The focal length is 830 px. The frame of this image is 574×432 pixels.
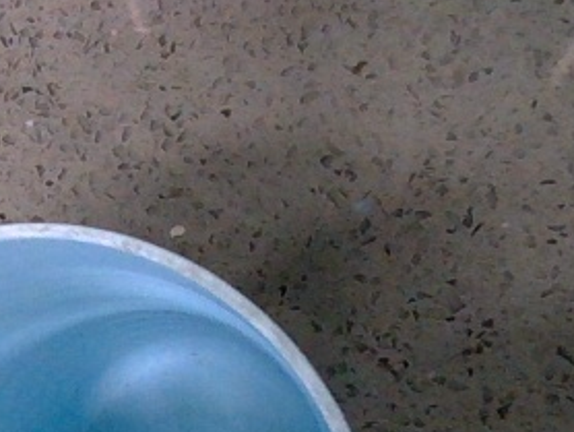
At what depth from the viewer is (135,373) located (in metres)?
0.16

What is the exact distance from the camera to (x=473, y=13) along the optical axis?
166 mm

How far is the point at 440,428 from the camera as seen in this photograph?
152mm

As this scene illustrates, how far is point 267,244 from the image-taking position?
163 millimetres

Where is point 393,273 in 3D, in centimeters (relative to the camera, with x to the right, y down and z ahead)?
(2.0, 1.1, 15.9)

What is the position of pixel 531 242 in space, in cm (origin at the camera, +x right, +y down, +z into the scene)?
(4.5, 0.5, 15.7)

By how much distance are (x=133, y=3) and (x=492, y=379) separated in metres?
0.10

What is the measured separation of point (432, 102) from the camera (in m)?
0.16

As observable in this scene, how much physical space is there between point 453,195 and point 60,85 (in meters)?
0.08

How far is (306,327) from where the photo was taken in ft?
0.52

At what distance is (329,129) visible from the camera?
16.5 centimetres

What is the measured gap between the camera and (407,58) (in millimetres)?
166

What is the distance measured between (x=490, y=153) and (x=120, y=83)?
75 mm

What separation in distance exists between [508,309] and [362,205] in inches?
1.32

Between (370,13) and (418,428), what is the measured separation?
8.1cm

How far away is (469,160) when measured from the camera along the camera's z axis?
0.528 feet

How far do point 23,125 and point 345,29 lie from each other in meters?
0.07

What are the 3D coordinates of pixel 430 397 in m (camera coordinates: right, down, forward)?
(0.027, 0.034, 0.153)
